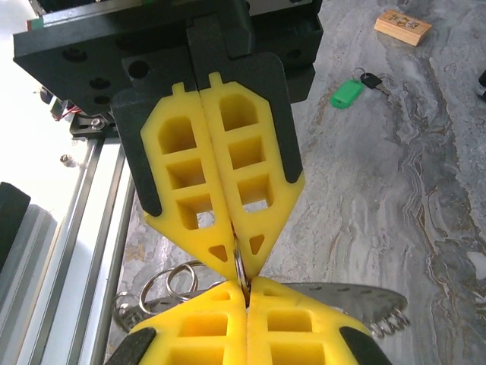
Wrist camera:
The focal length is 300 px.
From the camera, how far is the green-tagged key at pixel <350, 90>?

33.1 centimeters

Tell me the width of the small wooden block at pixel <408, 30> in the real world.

3.2 centimeters

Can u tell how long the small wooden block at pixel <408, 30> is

6.0 centimeters

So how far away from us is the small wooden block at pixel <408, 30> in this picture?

36.1 centimeters

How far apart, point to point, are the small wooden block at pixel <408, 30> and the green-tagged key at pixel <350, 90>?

12.2 centimeters

